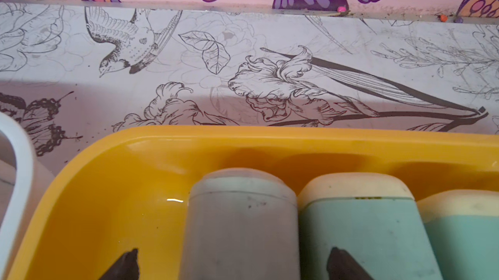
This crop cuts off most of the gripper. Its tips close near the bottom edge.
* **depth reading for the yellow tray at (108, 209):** 17 centimeters.
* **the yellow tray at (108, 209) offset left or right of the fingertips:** 8 centimeters left.
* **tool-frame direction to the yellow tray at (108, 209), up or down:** Down.
